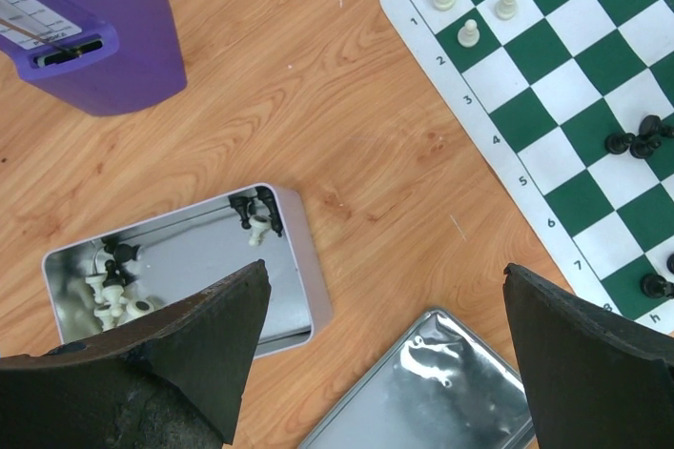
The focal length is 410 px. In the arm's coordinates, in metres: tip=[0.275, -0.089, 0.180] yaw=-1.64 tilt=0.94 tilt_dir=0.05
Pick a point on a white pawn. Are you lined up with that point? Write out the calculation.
White pawn: at (467, 33)
Spot straight below the gripper: (420, 256)
Gap right in the picture ≈ 0.035 m
Gap up in the picture ≈ 0.165 m
Picture right, in the arm's axes = (cos(yaw), sin(yaw)) = (cos(-1.64), sin(-1.64)) = (-0.069, -0.998)
Picture up, in the arm's axes = (-sin(yaw), cos(yaw)) = (0.998, -0.069)
Move = gap right × picture right + gap up × picture up = 0.035 × (-0.069, -0.998) + 0.165 × (0.998, -0.069) = (0.162, -0.046) m
Target = tip + move = (0.275, -0.089) + (0.162, -0.046) = (0.437, -0.135) m
Distance to move = √(0.162² + (-0.046)²) = 0.168 m
Lined up (within 0.02 m)? 0.168 ≥ 0.02, so no
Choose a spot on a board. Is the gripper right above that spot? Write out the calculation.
Board: at (602, 58)
Spot straight below the gripper: (420, 256)
Gap right in the picture ≈ 0.132 m
Gap up in the picture ≈ 0.146 m
Picture right, in the arm's axes = (cos(yaw), sin(yaw)) = (cos(-1.64), sin(-1.64)) = (-0.069, -0.998)
Picture up, in the arm's axes = (-sin(yaw), cos(yaw)) = (0.998, -0.069)
Move = gap right × picture right + gap up × picture up = 0.132 × (-0.069, -0.998) + 0.146 × (0.998, -0.069) = (0.137, -0.142) m
Target = tip + move = (0.275, -0.089) + (0.137, -0.142) = (0.412, -0.231) m
Distance to move = √(0.137² + (-0.142)²) = 0.197 m
Lined up (within 0.02 m)? 0.197 ≥ 0.02, so no
